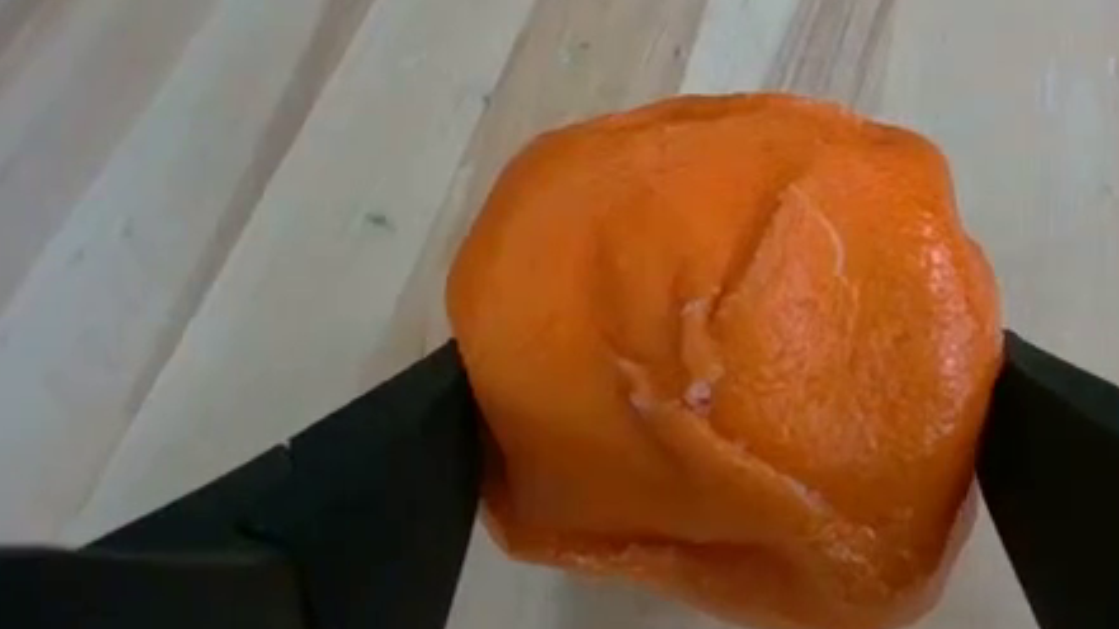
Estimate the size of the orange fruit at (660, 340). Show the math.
Physical size ≈ 6.0 cm
Edge pixels: (447, 299), (985, 403)
Size in pixels = √((985 - 447)² + (403 - 299)²) = 548 px
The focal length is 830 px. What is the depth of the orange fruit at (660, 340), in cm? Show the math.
Depth = focal length × physical size / size in pixels = 830 × 6.0 / 548 = 9.1 cm
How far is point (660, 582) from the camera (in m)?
0.096
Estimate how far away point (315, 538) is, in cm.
6.0
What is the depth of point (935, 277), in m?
0.089
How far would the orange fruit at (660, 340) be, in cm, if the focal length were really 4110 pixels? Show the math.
Depth = focal length × physical size / size in pixels = 4110 × 6.0 / 548 = 45.0 cm
